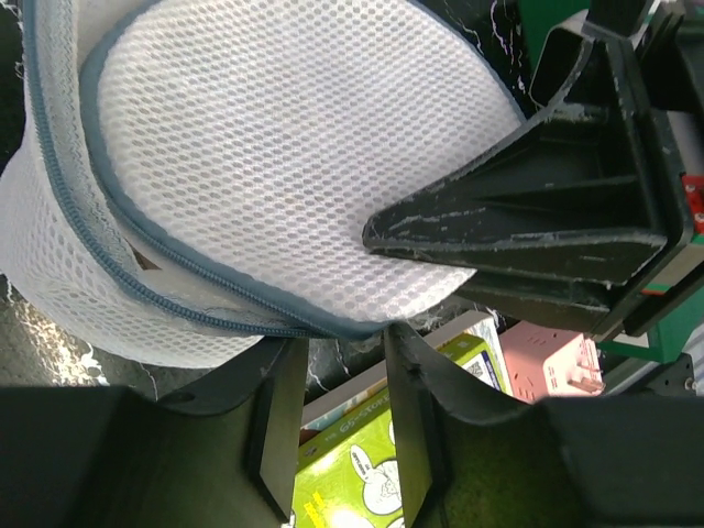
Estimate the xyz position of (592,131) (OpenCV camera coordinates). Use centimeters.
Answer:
(8.1, -4.6, 14.4)

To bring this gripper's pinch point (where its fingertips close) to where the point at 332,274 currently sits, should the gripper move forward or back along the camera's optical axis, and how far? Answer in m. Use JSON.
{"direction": "back", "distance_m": 0.024}

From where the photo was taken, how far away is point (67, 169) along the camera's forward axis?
10.8 centimetres

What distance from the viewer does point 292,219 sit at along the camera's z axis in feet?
0.434

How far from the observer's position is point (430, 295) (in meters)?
0.128

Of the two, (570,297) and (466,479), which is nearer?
(466,479)

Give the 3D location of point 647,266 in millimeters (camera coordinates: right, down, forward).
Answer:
(83, 0, 120)

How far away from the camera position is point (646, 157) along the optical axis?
0.403 feet

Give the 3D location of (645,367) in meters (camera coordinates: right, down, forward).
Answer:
(0.313, 0.107, 0.456)

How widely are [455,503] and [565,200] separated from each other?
100mm

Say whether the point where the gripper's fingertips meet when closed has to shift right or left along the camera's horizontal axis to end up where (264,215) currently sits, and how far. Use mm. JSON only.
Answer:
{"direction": "left", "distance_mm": 25}

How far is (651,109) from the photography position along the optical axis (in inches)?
5.02

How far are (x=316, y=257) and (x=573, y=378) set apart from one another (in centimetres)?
28.1

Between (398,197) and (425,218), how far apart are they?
0.017 m

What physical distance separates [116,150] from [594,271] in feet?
0.468

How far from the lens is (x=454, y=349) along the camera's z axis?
308 mm

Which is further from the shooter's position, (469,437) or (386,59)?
(386,59)

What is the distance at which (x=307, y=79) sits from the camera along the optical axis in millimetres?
158

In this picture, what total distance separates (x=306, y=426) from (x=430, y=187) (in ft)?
0.637

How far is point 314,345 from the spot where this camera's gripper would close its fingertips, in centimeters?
15.8

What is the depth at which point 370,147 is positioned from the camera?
15.0 centimetres

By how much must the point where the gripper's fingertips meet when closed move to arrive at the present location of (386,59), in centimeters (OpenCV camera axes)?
(1.5, -10.2, 2.0)

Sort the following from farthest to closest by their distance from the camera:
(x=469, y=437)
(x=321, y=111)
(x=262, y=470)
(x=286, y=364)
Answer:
(x=321, y=111) > (x=286, y=364) > (x=262, y=470) > (x=469, y=437)

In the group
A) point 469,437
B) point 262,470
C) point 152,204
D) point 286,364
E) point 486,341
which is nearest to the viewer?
point 469,437

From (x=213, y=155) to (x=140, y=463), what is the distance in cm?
11.4

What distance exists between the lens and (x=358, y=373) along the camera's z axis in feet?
1.040

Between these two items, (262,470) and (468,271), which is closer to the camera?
(262,470)
